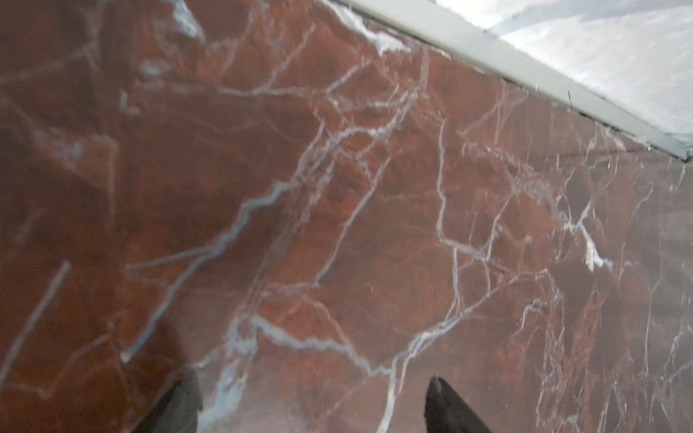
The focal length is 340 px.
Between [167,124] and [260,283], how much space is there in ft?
0.18

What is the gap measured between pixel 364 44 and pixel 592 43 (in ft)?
0.69

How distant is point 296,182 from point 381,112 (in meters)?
0.05

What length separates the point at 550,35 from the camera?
0.804 ft

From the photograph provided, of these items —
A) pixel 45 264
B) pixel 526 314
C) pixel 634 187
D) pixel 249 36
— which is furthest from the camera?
pixel 634 187

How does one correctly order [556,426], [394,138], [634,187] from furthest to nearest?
[634,187], [556,426], [394,138]

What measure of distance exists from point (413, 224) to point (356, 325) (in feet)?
0.16

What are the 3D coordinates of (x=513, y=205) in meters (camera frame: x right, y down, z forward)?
(0.100, -0.007, 0.221)

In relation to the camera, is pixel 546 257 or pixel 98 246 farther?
pixel 546 257

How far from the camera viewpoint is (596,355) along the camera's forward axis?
1.025 ft

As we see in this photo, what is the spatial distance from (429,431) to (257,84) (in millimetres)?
108

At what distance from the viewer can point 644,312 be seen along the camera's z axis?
40.1 centimetres

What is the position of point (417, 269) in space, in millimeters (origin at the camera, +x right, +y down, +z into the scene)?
(32, 23, 165)

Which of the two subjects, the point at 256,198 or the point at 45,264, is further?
the point at 256,198

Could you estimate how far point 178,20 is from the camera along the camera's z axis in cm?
9.4

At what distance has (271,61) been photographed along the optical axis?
0.11 m

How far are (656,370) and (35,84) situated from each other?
58.1 cm

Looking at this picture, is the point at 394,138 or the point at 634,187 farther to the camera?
the point at 634,187

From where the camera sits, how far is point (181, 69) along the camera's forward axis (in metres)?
0.10

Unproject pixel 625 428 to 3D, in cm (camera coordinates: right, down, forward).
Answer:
(25.9, 18.6, 36.4)

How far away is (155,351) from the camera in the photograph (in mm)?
94

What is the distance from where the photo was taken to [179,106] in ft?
0.31

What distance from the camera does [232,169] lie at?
10.7cm
